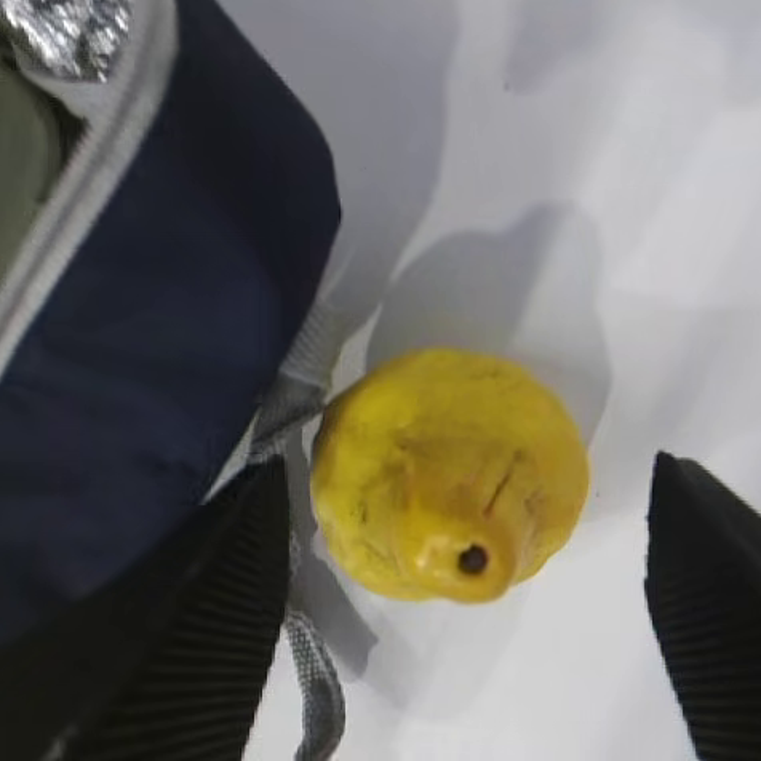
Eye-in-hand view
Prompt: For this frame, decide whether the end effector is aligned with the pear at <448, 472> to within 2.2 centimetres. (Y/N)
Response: N

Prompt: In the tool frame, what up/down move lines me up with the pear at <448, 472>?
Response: 3.6 centimetres down

